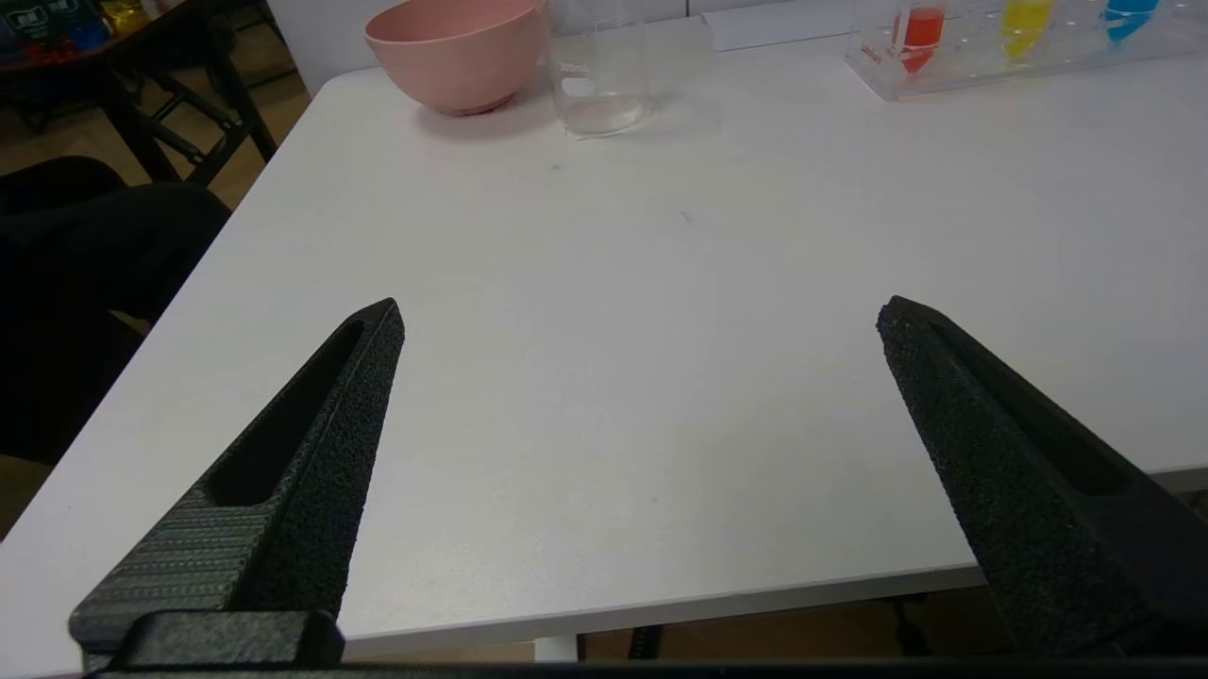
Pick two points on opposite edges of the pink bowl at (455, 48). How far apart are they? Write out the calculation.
Actual size ≈ 12.6 cm
Opposite edges: (377, 57), (538, 57)
Apparent size = 538 - 377 = 161 px
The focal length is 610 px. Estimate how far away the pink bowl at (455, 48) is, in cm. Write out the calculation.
Depth = focal length × actual size / apparent size = 610 × 12.6 / 161 = 47.7 cm
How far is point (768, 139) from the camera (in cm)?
41.4
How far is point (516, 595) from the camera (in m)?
0.220
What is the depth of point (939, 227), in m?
0.329
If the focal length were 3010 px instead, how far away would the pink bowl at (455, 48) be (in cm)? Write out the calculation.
Depth = focal length × actual size / apparent size = 3010 × 12.6 / 161 = 235.6 cm
